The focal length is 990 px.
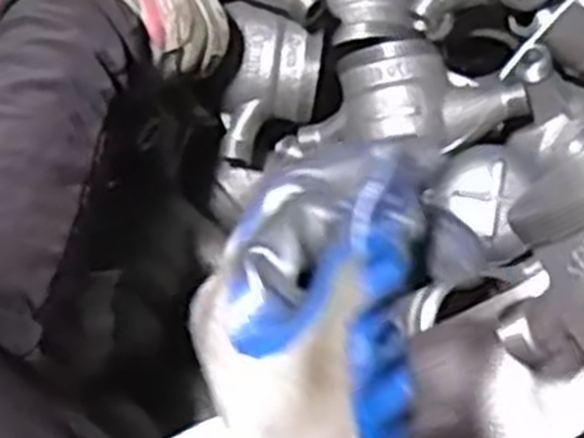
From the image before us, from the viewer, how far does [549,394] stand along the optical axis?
0.41 meters

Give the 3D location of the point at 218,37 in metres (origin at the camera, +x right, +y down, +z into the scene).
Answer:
(-0.045, -0.112, 0.616)

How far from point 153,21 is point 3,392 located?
0.29 metres

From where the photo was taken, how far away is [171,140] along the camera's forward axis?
2.334ft

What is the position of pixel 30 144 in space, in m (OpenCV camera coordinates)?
(-0.117, -0.033, 0.448)

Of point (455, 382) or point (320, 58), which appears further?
point (320, 58)

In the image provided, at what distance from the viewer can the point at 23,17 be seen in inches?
20.58

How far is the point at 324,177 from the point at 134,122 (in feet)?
1.31

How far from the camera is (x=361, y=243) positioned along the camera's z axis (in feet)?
0.89

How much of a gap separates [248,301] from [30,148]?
0.20 m

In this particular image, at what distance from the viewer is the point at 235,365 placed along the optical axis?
0.920 feet

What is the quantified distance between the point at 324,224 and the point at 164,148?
43.4cm

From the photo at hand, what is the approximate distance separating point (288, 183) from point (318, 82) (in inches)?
14.37

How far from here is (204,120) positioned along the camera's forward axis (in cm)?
70.0

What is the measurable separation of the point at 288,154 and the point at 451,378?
1.077 feet

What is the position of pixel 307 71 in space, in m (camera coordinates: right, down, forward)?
(0.011, -0.100, 0.672)

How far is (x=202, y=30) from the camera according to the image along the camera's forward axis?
60.0 centimetres

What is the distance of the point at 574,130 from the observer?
2.241ft

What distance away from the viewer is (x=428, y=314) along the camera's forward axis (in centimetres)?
63.7
